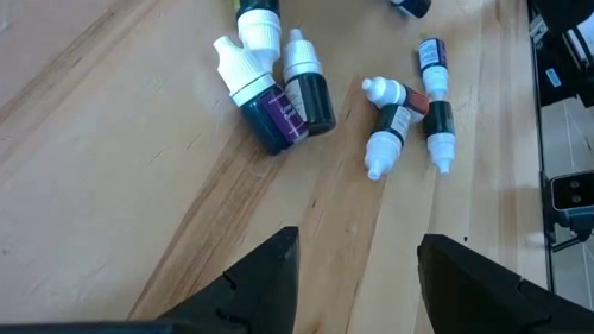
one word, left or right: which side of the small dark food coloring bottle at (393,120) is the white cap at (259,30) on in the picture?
left
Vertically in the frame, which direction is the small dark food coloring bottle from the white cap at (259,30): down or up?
down
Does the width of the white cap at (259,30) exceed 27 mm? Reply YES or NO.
NO
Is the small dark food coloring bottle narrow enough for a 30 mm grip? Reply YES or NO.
YES
